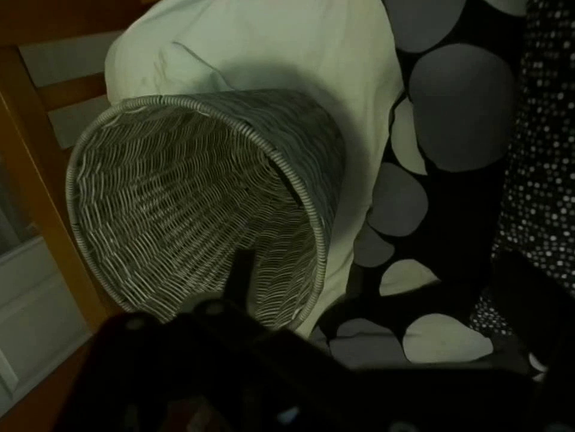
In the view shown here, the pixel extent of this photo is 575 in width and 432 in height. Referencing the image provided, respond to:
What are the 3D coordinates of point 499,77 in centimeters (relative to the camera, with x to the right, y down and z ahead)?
(20.1, -13.2, 41.6)

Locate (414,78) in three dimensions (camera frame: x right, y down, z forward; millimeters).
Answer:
(132, -144, 458)

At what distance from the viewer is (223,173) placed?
2.250 ft

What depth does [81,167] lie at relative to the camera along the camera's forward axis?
451 millimetres

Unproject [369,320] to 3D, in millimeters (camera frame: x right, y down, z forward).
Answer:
(118, 149, 629)

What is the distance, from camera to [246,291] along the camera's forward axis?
0.129m

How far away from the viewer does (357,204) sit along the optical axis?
637mm

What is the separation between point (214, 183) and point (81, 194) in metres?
0.228

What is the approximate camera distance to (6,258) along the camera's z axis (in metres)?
1.594

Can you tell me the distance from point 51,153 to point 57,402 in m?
0.392

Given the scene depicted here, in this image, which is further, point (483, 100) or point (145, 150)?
point (145, 150)

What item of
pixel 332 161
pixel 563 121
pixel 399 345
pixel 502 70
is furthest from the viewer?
pixel 399 345

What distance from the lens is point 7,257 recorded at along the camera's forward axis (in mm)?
1599

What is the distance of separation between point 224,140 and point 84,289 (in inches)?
13.74

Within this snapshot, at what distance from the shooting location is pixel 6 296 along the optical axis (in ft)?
5.056

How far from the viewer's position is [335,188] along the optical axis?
48.7 centimetres

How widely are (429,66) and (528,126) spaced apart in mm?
122

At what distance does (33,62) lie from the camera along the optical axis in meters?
0.708

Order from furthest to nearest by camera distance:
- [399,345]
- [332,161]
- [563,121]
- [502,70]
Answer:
[399,345] > [332,161] > [502,70] > [563,121]

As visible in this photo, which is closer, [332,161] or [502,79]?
[502,79]

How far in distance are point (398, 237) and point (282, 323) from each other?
209mm

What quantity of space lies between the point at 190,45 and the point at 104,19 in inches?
10.20
